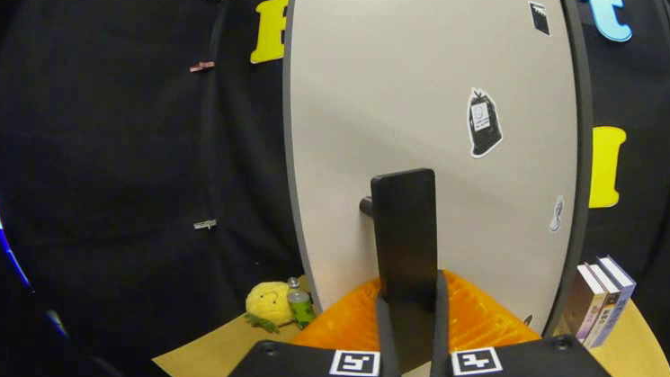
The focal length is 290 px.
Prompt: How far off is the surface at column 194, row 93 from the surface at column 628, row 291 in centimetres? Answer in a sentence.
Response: As the crow flies, the surface at column 628, row 291 to the surface at column 194, row 93 is 141.6 centimetres.

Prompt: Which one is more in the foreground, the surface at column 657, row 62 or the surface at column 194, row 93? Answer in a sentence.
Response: Out of the surface at column 657, row 62 and the surface at column 194, row 93, closest to the camera is the surface at column 657, row 62.

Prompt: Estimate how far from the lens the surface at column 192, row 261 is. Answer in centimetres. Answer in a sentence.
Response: The camera is separated from the surface at column 192, row 261 by 100.0 centimetres.

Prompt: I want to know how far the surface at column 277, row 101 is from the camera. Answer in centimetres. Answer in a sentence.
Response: Seen from the camera, the surface at column 277, row 101 lies at a depth of 94.6 centimetres.

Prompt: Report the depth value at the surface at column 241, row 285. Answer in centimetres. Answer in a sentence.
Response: The surface at column 241, row 285 appears at a camera distance of 109.6 centimetres.

